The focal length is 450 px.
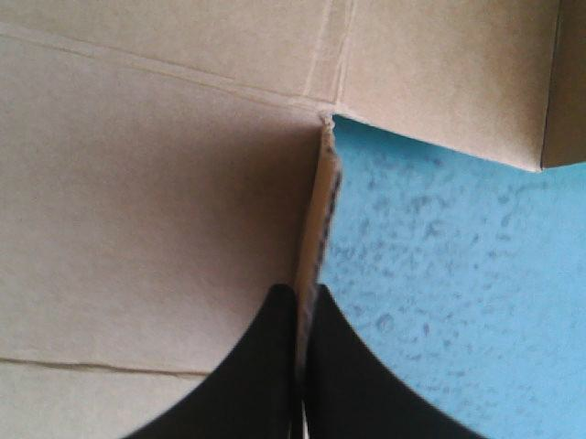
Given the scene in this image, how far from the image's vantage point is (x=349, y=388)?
7.3cm

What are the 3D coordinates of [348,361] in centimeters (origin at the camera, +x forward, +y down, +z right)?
(8.1, 2.9, 1.0)

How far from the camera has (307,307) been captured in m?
0.104

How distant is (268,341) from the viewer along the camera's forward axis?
0.291ft

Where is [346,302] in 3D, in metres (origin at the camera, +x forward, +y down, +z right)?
(0.217, 0.050, 0.026)

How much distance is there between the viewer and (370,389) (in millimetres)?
72

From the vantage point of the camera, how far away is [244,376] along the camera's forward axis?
77 millimetres

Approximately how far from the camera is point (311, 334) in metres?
0.094

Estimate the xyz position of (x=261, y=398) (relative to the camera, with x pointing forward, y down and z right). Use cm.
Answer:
(6.9, 3.1, -0.5)

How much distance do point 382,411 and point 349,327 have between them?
27mm

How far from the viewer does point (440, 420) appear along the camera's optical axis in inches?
2.49

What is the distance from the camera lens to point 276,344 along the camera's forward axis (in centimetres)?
8.8

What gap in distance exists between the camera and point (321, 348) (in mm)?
87
